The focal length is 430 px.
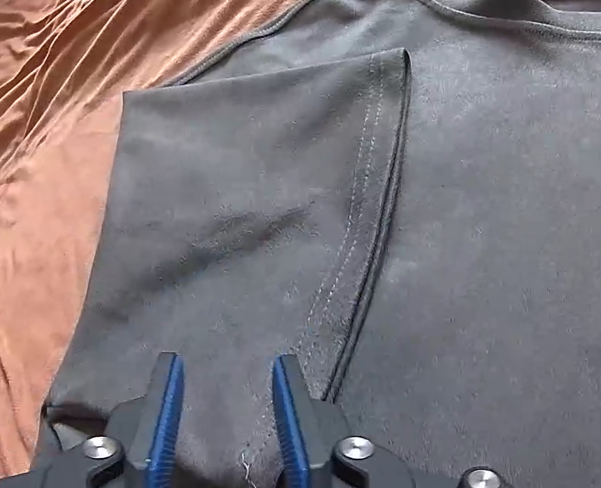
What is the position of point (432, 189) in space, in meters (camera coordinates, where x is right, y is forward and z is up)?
(0.051, 0.163, 0.021)

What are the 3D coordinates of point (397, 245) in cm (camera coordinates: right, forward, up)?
(3.6, 16.1, -0.1)

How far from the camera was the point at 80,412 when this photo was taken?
0.574 feet

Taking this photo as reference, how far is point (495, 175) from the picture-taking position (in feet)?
0.507

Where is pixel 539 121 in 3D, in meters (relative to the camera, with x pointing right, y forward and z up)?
(0.098, 0.155, 0.049)

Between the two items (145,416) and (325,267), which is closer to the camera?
(145,416)

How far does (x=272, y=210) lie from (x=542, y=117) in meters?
0.121

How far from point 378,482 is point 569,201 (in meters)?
0.122

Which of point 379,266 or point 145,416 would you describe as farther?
point 379,266

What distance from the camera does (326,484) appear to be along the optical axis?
2.95 inches

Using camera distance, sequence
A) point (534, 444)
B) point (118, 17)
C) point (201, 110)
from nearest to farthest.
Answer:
point (534, 444) → point (201, 110) → point (118, 17)

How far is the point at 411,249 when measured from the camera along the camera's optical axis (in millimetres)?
158

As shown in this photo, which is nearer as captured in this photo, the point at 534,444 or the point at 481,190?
the point at 534,444

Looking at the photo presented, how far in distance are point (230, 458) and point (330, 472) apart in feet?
0.252

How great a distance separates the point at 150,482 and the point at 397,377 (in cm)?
9.3

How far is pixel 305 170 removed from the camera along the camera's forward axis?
0.190m

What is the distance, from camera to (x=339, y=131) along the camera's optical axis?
19.1 centimetres

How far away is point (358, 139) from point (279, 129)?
0.135ft

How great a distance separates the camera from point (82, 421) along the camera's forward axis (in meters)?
0.176

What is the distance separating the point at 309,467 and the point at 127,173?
20.3 centimetres

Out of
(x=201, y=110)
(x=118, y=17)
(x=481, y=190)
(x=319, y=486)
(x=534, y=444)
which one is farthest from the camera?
(x=118, y=17)

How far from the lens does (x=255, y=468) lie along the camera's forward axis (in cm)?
13.6

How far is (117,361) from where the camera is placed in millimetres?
181
